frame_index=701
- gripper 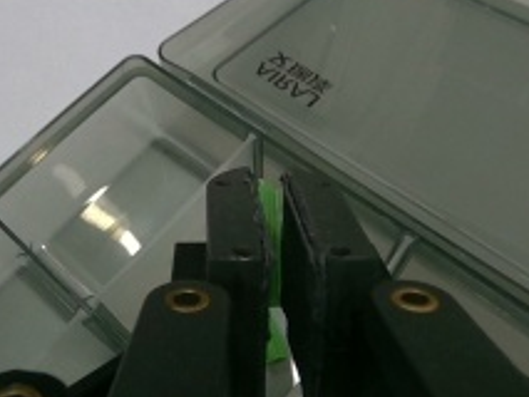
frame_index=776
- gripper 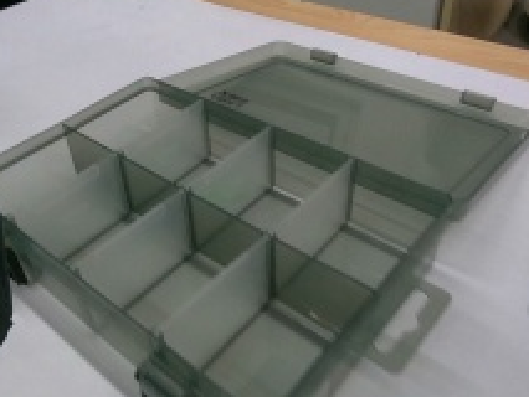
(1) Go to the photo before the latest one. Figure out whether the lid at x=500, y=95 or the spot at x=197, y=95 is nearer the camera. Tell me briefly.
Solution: the spot at x=197, y=95
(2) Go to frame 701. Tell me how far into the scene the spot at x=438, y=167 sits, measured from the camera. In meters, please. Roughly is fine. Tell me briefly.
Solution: 0.19m.
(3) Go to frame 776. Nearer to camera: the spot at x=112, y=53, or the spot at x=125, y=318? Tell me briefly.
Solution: That would be the spot at x=125, y=318.
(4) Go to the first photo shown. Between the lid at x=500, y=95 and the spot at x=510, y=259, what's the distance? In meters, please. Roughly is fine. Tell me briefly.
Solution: Looks like 0.06m.
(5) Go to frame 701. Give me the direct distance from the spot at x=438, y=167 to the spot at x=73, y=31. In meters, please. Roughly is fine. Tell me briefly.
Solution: It comes to 0.16m.
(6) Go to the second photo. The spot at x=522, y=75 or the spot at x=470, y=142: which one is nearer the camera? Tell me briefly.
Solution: The spot at x=470, y=142 is closer to the camera.
